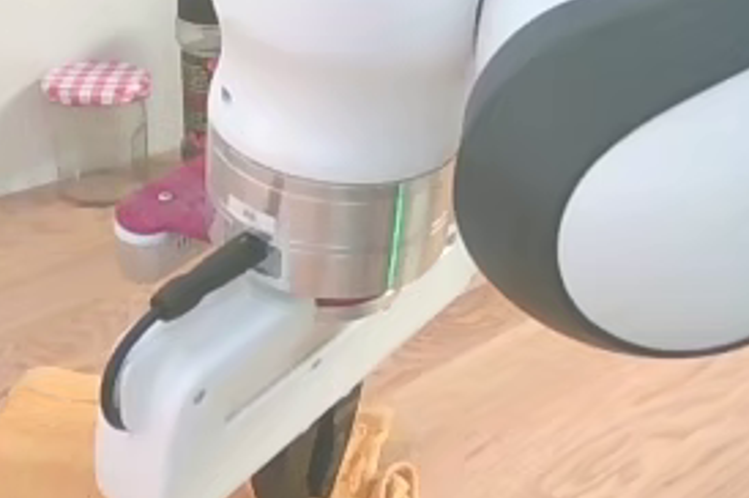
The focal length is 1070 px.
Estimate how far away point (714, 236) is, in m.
0.225
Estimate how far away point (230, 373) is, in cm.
34.0
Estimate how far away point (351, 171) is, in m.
0.326
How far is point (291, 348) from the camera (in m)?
0.375
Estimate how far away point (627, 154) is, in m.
0.222
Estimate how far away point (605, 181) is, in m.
0.225
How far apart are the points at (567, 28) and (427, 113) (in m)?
0.098
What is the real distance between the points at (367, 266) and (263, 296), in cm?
3.7
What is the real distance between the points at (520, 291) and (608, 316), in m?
0.025
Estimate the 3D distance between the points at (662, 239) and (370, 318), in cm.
20.2
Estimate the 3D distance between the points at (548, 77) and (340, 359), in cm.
20.3
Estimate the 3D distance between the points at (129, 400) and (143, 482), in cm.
3.5
